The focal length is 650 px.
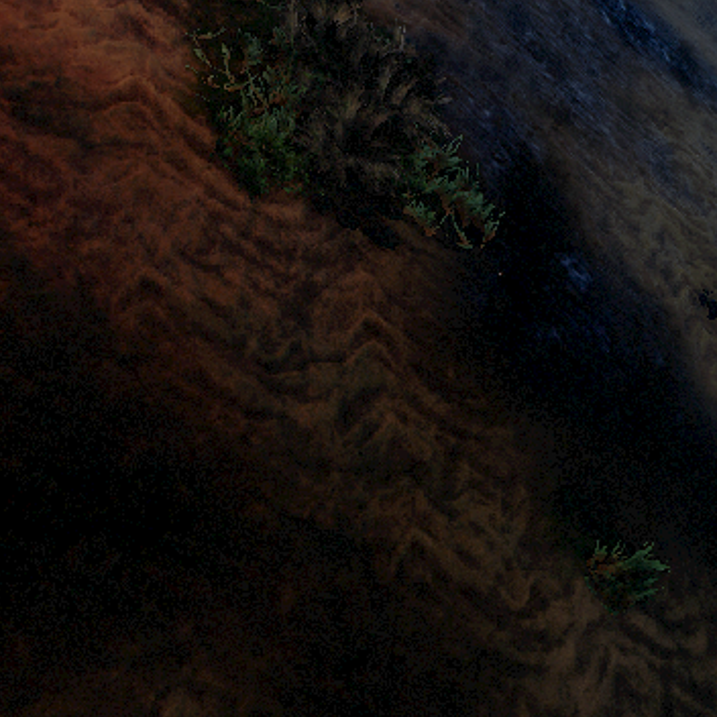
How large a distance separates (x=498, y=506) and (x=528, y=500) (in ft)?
0.96

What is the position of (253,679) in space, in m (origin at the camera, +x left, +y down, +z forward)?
(0.46, 1.40, 2.63)

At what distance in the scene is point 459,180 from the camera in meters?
5.35

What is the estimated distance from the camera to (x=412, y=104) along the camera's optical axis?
16.7 ft

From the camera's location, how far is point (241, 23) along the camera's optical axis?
195 inches

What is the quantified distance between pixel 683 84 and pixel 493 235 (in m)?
6.99

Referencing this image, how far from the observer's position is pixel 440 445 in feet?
13.1

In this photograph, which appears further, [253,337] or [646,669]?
[646,669]

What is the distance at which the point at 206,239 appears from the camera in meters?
3.77

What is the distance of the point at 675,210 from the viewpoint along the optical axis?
785 centimetres

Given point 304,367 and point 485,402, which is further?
point 485,402

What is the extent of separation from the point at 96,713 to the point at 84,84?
3.36m

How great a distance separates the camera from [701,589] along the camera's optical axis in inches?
190

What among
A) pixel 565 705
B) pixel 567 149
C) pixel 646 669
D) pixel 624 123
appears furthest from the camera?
pixel 624 123

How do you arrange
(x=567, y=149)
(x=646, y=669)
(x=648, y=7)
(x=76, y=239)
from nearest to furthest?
(x=76, y=239), (x=646, y=669), (x=567, y=149), (x=648, y=7)

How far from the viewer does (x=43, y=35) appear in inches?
149

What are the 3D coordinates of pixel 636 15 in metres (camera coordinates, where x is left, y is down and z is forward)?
(-3.91, -4.86, 11.02)

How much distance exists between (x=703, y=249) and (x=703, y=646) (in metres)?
4.74

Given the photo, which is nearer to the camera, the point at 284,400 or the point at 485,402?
the point at 284,400

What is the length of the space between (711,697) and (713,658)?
0.28 metres

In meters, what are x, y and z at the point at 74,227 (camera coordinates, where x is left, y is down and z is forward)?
(1.45, -0.65, 3.26)

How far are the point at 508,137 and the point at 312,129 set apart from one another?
8.36 feet

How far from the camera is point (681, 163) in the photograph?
888 centimetres
